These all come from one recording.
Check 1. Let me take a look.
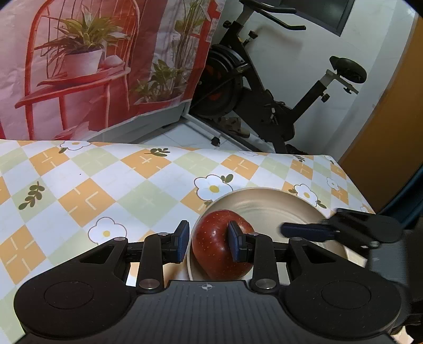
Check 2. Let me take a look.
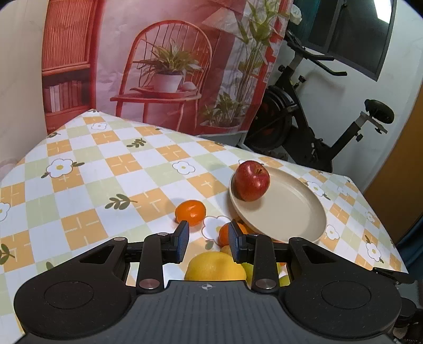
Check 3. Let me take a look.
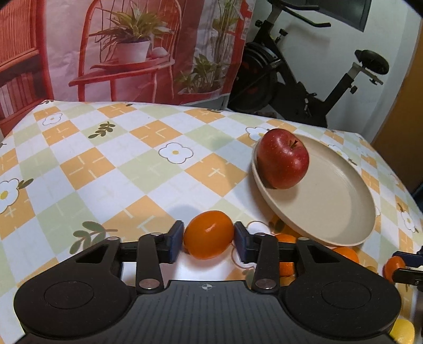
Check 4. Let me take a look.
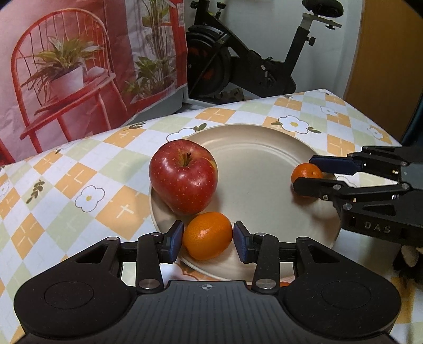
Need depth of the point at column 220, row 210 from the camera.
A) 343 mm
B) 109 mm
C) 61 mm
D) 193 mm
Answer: D
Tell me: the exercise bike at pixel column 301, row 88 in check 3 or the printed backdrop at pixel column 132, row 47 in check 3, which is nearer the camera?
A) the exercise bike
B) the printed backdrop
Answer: B
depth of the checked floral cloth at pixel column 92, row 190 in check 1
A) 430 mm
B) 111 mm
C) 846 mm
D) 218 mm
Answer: D
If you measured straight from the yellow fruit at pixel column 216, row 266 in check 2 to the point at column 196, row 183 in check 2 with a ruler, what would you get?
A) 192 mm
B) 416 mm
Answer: A
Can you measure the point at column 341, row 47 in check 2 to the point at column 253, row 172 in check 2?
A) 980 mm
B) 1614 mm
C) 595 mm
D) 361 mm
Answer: B
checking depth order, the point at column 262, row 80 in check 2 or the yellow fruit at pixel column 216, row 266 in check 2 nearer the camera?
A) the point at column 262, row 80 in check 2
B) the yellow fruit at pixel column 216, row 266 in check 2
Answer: B
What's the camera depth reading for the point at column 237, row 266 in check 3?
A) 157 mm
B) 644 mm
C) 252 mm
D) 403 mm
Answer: A
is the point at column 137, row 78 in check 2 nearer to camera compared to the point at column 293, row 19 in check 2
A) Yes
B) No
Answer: A
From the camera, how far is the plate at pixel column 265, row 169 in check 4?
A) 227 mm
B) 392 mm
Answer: A
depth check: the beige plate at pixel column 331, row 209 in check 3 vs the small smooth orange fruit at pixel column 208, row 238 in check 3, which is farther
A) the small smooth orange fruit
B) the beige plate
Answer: B
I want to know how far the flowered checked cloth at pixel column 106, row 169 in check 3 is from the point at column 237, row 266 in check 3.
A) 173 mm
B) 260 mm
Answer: A
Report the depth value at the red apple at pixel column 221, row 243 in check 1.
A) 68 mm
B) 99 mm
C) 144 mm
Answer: C
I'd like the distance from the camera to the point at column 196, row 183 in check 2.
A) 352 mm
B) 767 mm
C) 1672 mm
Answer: A
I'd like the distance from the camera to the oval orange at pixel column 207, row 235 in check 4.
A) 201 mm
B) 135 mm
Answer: B
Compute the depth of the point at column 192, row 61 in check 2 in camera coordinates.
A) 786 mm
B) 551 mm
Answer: A
